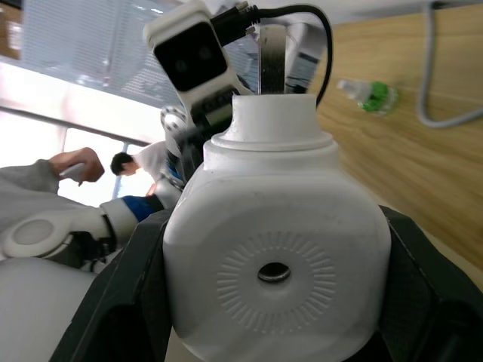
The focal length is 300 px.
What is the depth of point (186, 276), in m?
0.072
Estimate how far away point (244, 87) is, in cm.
21.3
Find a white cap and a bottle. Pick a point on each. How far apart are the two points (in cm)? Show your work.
White cap: at (358, 90), depth ≈ 42.3 cm
Bottle: at (376, 97), depth ≈ 42.9 cm
Offset in the image plane ≈ 3.0 cm
Depth offset = 42.9 - 42.3 = 0.6 cm
Straight-line distance = √(offset in the image plane² + depth offset²) = √(3.0² + 0.6²) = 3.1 cm
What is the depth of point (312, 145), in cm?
7.1
